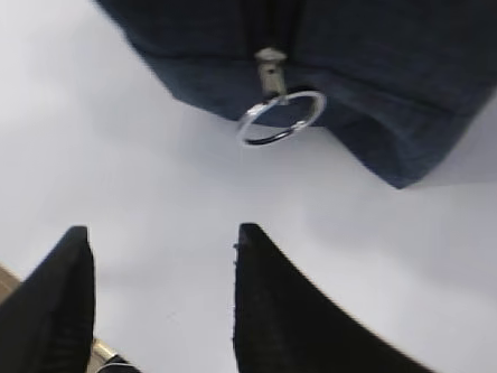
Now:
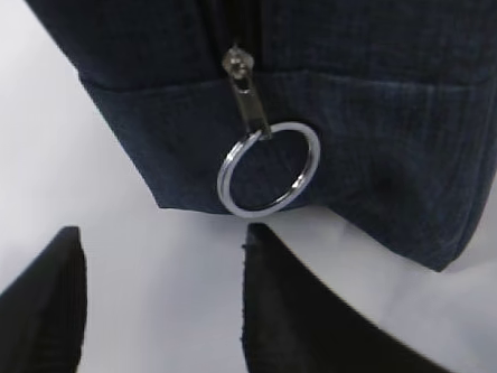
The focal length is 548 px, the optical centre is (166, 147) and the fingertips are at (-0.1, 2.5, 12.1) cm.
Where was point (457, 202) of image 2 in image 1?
[423, 165]
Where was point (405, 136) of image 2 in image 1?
[398, 126]
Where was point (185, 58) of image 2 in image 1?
[223, 46]
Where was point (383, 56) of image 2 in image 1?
[392, 82]
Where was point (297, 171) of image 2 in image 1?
[300, 116]
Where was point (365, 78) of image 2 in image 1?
[375, 88]
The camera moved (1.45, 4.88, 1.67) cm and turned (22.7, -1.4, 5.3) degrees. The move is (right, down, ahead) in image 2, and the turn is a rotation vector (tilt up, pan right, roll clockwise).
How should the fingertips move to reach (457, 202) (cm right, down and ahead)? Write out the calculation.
In image 1: (423, 165)
Lens distortion: small
Without the rotation = (423, 165) rotated by (-22.7, 1.4, -5.3) degrees = (475, 371)
Disparity in y = 371 - 202 = 169 px
Pixels from centre = 371 - 147 = 224 px
Depth = (focal length · move down - pixels from centre · move ahead) / disparity = (548 · 4.88 - 224 · 1.67) / 169 = (2674.24 - 374.08) / 169 = 2300.16 / 169 = 13.6 cm
Right of the camera = (x - centre x) · depth / focal length = (457 - 166) · 13.6 / 548 = 7.2 cm
Down from the camera = (y - centre y) · depth / focal length = (202 - 147) · 13.6 / 548 = 1.4 cm
Offset = (right, down, depth) - fingertips = (7.2, 1.4, 13.6) - (-0.1, 2.5, 12.1) = (7.3, -1.1, 1.5) cm
If I closed now, would that point be between the fingertips? no
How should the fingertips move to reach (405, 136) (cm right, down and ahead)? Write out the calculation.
In image 1: (398, 126)
Lens distortion: small
Without the rotation = (398, 126) rotated by (-22.7, 1.4, -5.3) degrees = (436, 328)
Disparity in y = 328 - 136 = 192 px
Pixels from centre = 328 - 147 = 181 px
Depth = (focal length · move down - pixels from centre · move ahead) / disparity = (548 · 4.88 - 181 · 1.67) / 192 = (2674.24 - 302.27) / 192 = 2371.97 / 192 = 12.4 cm
Right of the camera = (x - centre x) · depth / focal length = (405 - 166) · 12.4 / 548 = 5.4 cm
Down from the camera = (y - centre y) · depth / focal length = (136 - 147) · 12.4 / 548 = -0.2 cm
Offset = (right, down, depth) - fingertips = (5.4, -0.2, 12.4) - (-0.1, 2.5, 12.1) = (5.5, -2.7, 0.3) cm
If I closed now, would that point be between the fingertips? no
